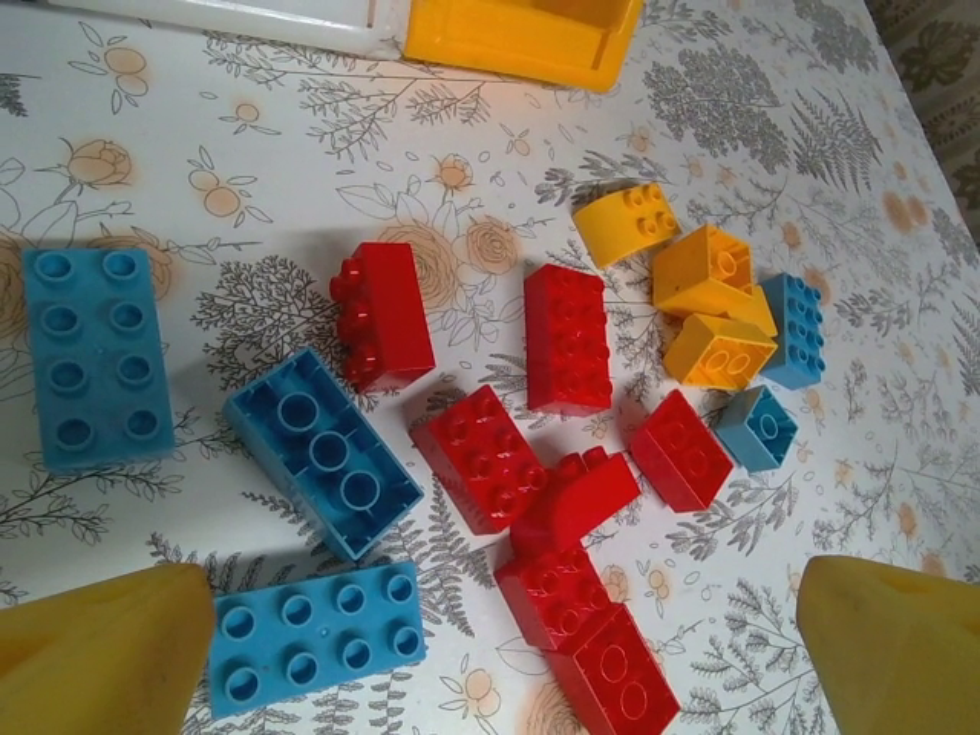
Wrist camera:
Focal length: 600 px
**Question:** If you trim the photo inward from its left edge, which gets cut off first, the small blue brick at (287,642) or the yellow brick at (631,221)?
**Answer:** the small blue brick

**Question:** To shift the view from the small blue brick at (287,642) toward the yellow brick at (631,221), should the camera pan left or right?
**Answer:** right

